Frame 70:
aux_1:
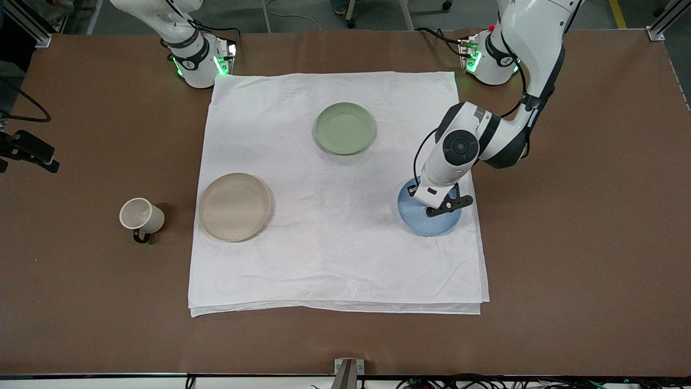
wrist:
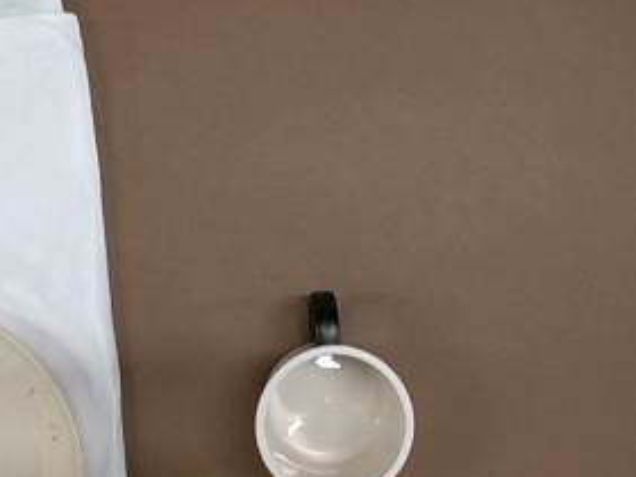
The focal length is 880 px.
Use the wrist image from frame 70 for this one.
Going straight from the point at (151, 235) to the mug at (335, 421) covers 179 mm.
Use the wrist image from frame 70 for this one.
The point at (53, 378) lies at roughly 585 mm from the camera.
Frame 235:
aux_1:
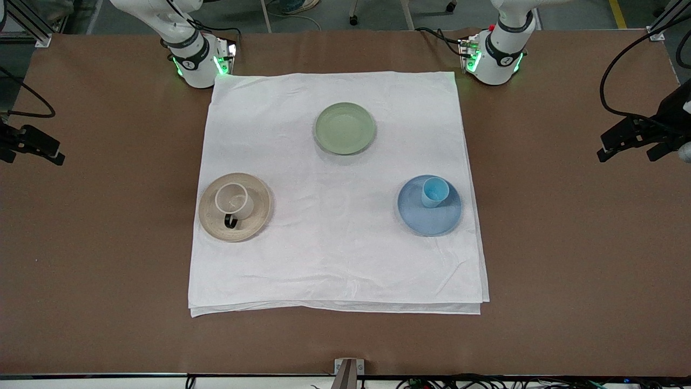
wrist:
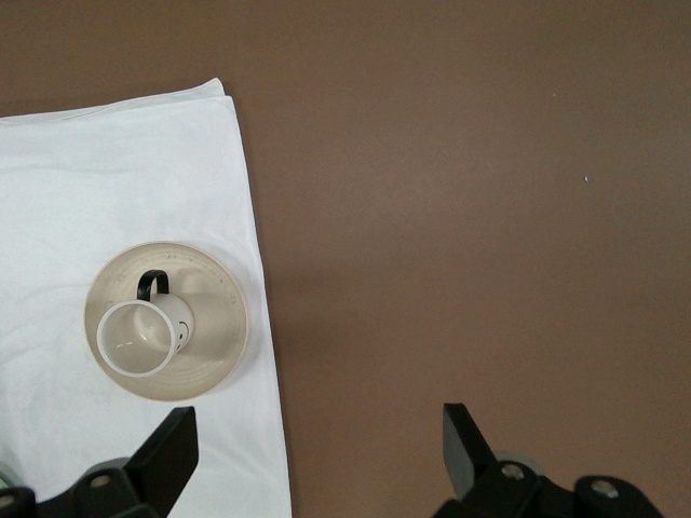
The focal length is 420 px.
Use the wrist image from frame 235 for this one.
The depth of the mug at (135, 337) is 595 mm.
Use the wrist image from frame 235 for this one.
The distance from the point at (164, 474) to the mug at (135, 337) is 537 mm.
